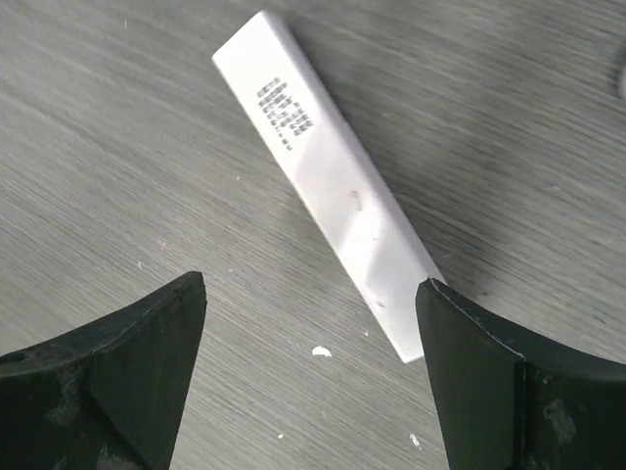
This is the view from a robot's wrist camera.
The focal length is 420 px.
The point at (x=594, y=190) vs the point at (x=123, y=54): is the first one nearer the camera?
yes
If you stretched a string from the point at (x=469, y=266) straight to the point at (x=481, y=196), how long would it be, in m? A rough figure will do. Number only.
0.03
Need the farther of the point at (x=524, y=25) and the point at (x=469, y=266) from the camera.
point at (x=469, y=266)
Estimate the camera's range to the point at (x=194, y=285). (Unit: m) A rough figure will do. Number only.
0.14
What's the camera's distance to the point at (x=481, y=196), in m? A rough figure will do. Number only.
0.17
